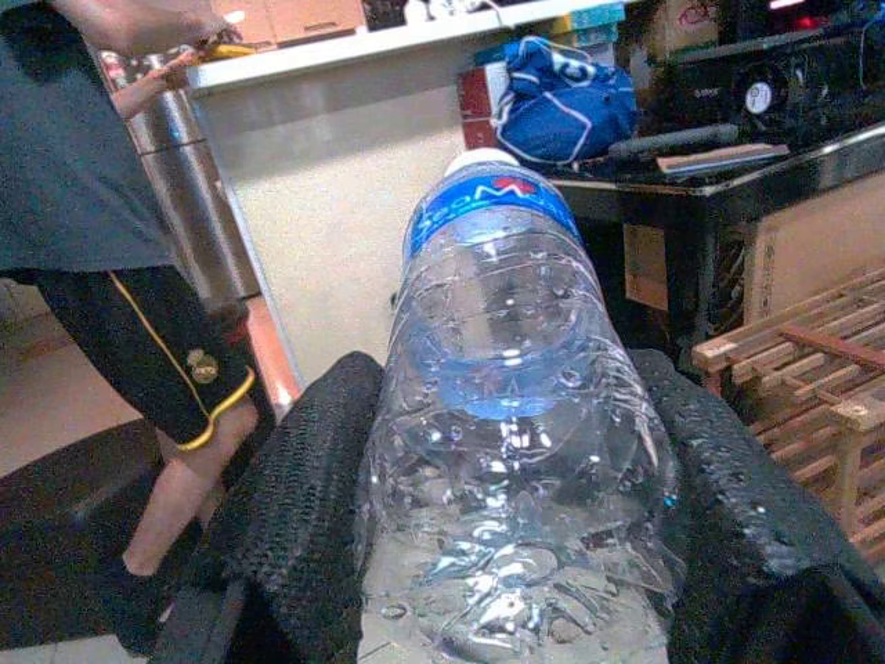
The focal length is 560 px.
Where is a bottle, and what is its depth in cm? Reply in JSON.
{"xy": [520, 466], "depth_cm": 6.8}
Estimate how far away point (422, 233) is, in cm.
12.2
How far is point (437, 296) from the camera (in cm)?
9.8
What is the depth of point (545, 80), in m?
1.076
